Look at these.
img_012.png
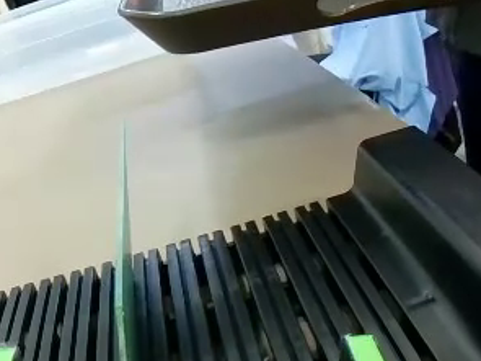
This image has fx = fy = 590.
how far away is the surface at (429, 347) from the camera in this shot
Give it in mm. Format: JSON {"estimate_mm": 186}
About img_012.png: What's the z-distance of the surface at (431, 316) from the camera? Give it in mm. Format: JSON {"estimate_mm": 198}
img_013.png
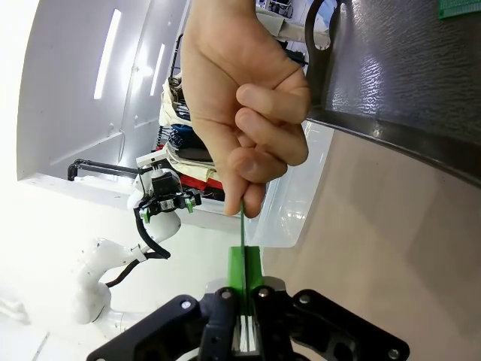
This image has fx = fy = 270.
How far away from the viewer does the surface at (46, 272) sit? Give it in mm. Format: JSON {"estimate_mm": 1913}
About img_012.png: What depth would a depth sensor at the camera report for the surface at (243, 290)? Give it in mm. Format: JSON {"estimate_mm": 243}
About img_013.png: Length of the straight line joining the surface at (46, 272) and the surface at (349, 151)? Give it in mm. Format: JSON {"estimate_mm": 2578}
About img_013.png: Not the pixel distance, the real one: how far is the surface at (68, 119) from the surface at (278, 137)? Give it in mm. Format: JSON {"estimate_mm": 2760}
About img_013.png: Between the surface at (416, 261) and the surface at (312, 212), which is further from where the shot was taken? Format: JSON {"estimate": "surface at (312, 212)"}
